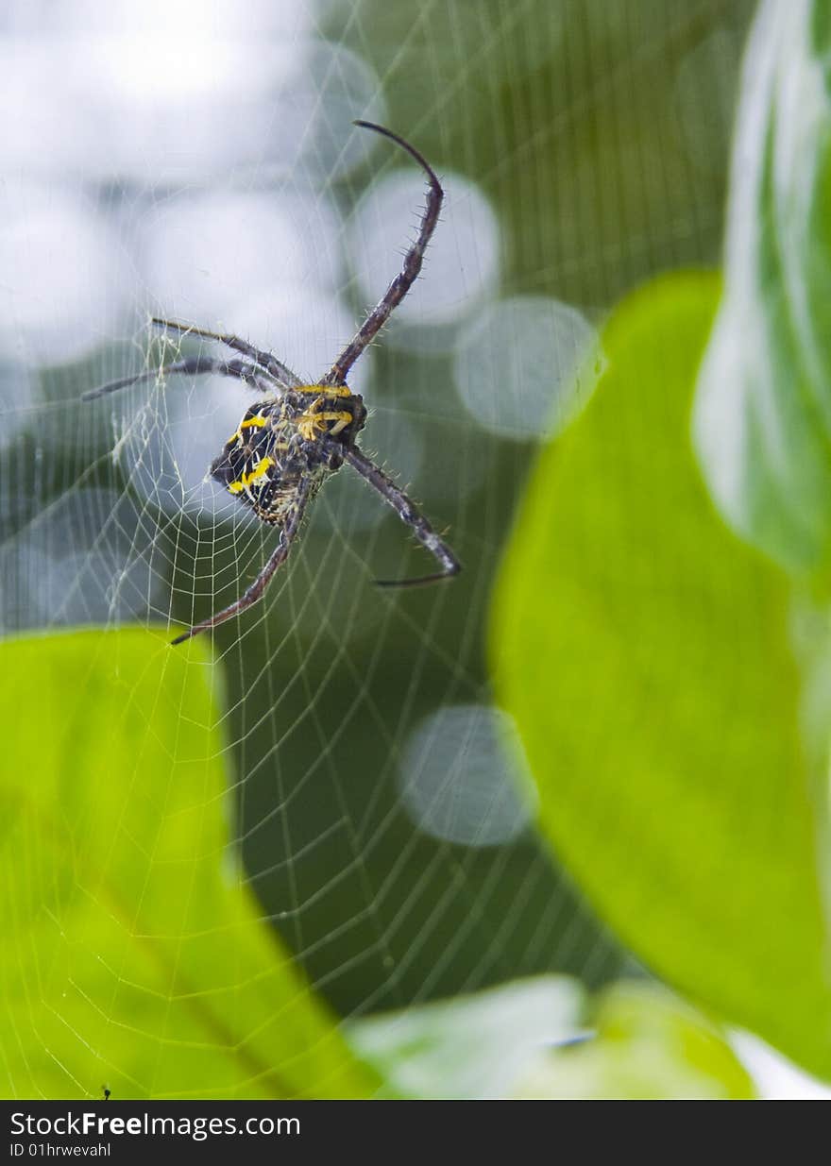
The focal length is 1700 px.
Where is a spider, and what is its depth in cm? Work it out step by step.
Location: (303, 422)
Edge pixels: (237, 615), (394, 135)
Apparent size = sqrt((394 - 237)^2 + (615 - 135)^2) = 505 px
Real size ≈ 4.2 cm
Distance from the camera = focal length * real size / apparent size = 1700 * 4.2 / 505 = 14.1 cm
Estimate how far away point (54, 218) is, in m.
0.123
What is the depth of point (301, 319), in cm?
14.2
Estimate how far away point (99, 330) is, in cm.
13.2
